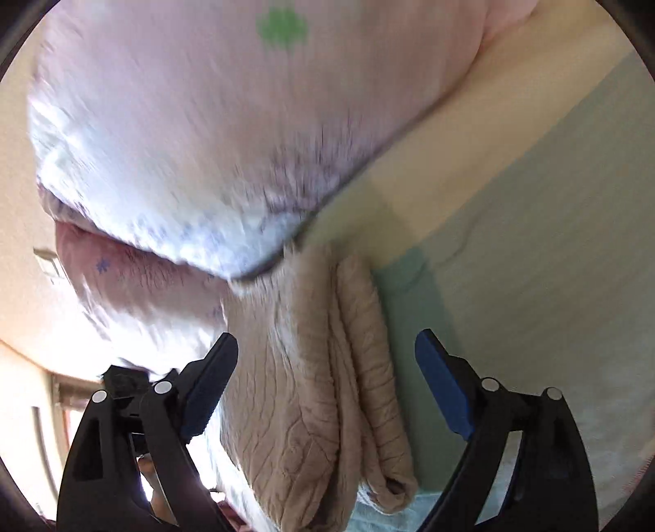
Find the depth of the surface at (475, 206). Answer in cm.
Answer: Approx. 10.0 centimeters.
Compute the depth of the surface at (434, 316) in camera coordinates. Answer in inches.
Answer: Approx. 4.4 inches.
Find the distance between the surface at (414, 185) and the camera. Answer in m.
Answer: Approx. 0.131 meters.
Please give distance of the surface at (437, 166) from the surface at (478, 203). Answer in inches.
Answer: Approx. 1.3 inches.
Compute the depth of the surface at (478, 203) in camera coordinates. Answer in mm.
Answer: Approx. 99 millimeters.
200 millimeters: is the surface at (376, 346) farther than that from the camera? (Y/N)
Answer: N.
